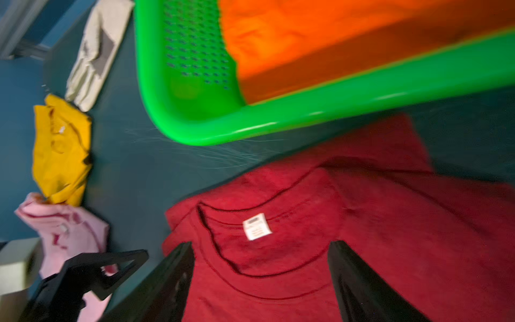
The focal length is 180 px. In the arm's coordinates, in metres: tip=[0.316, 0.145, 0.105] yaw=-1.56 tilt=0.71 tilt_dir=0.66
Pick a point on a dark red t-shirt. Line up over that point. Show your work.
Dark red t-shirt: at (428, 226)
Going straight down, the gripper lands at: (300, 219)
Gap right in the picture ≈ 0.092 m
Gap up in the picture ≈ 0.006 m (measured parallel to the ground, though from here the point appears below the landing spot)
Picture right, in the arm's axes = (cos(yaw), sin(yaw)) = (cos(-1.56), sin(-1.56)) = (0.011, -1.000)
Picture up, in the arm's axes = (-sin(yaw), cos(yaw)) = (1.000, 0.011)
Move = gap right * picture right + gap up * picture up = 0.092 * (0.011, -1.000) + 0.006 * (1.000, 0.011) = (0.007, -0.092) m
Goal = tip + move = (0.316, 0.145) + (0.007, -0.092) = (0.323, 0.053) m
Length of the move = sqrt(0.007^2 + (-0.092)^2) = 0.092 m
Lined up before moving (within 0.02 m)? 0.092 >= 0.02, so no
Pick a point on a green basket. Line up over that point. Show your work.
Green basket: at (190, 77)
Going straight down, the gripper lands at: (300, 219)
Gap right in the picture ≈ -0.083 m
Gap up in the picture ≈ 0.122 m
Picture right, in the arm's axes = (cos(yaw), sin(yaw)) = (cos(-1.56), sin(-1.56)) = (0.011, -1.000)
Picture up, in the arm's axes = (-sin(yaw), cos(yaw)) = (1.000, 0.011)
Move = gap right * picture right + gap up * picture up = -0.083 * (0.011, -1.000) + 0.122 * (1.000, 0.011) = (0.121, 0.084) m
Goal = tip + move = (0.316, 0.145) + (0.121, 0.084) = (0.437, 0.229) m
Length of the move = sqrt(0.121^2 + 0.084^2) = 0.147 m
Lined up before moving (within 0.02 m)? 0.147 >= 0.02, so no
